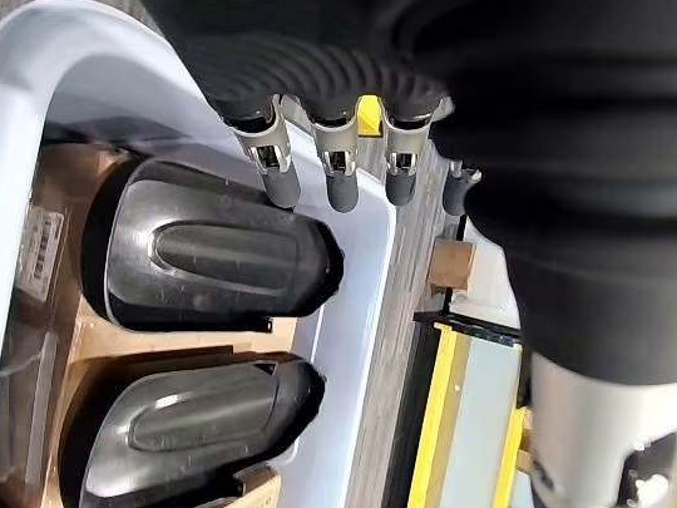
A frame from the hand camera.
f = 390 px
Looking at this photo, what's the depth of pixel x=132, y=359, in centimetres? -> 32.0 cm
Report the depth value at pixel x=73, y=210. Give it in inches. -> 11.4 in
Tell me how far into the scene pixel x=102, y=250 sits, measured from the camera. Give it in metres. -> 0.278 m
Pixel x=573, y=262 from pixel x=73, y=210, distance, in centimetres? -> 32.2 cm
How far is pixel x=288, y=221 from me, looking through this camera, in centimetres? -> 41.3 cm
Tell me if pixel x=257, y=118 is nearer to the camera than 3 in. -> no
